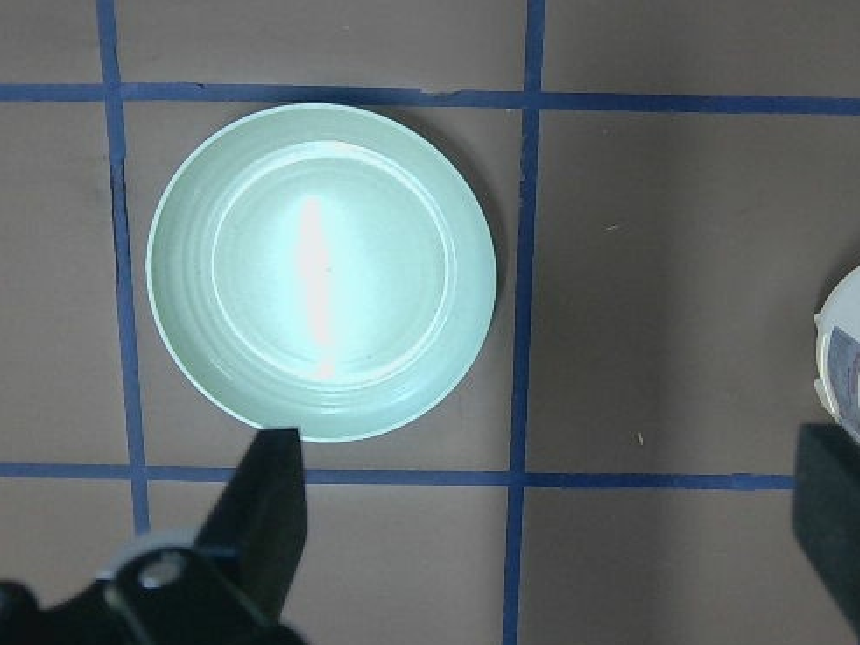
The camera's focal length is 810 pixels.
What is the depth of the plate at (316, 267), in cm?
47.6
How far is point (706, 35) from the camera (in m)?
0.47
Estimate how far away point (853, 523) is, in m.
0.12
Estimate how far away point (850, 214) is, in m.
0.49
